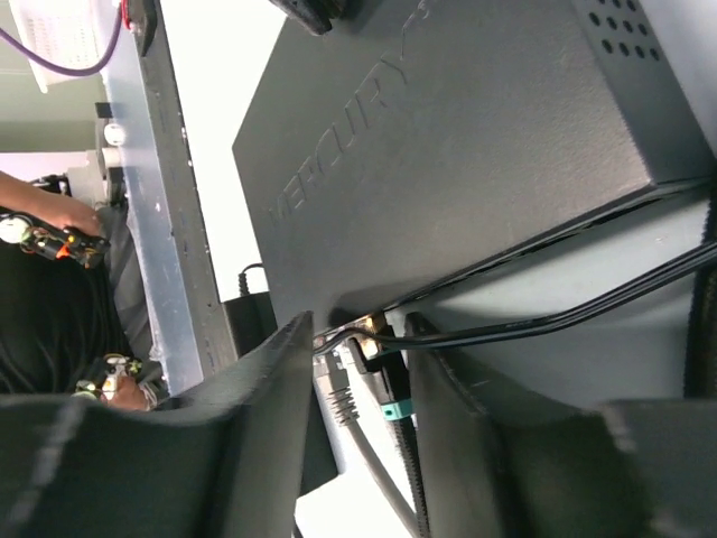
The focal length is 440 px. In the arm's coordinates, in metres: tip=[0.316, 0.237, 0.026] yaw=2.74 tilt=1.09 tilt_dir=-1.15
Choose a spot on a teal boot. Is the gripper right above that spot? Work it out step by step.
Teal boot: pixel (397, 411)
Spot straight below the gripper: (360, 321)
Offset right in the image ≈ 0.019 m
Offset up in the image ≈ -0.026 m
Image right, in the arm's axes = (cos(yaw), sin(yaw)) = (cos(2.74), sin(2.74)) = (-0.920, 0.391)
Image up, in the arm's axes = (-sin(yaw), cos(yaw)) = (-0.391, -0.920)
Move = offset right × image right + offset up × image up = 0.019 × (-0.920, 0.391) + (-0.026) × (-0.391, -0.920) = (-0.007, 0.031) m
Target = tip + move = (0.316, 0.237) + (-0.007, 0.031) = (0.309, 0.268) m
Distance to move = √((-0.007)² + 0.031²) = 0.032 m
Lined up (within 0.02 m)? 0.032 ≥ 0.02, so no
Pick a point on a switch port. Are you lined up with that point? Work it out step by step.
Switch port: pixel (361, 327)
Spot straight below the gripper: (360, 321)
Offset right in the image ≈ 0.010 m
Offset up in the image ≈ 0.002 m
Image right, in the arm's axes = (cos(yaw), sin(yaw)) = (cos(2.74), sin(2.74)) = (-0.920, 0.391)
Image up, in the arm's axes = (-sin(yaw), cos(yaw)) = (-0.391, -0.920)
Move = offset right × image right + offset up × image up = 0.010 × (-0.920, 0.391) + 0.002 × (-0.391, -0.920) = (-0.010, 0.002) m
Target = tip + move = (0.316, 0.237) + (-0.010, 0.002) = (0.306, 0.239) m
Distance to move = √((-0.010)² + 0.002²) = 0.010 m
Lined up (within 0.02 m)? 0.010 < 0.02, so yes
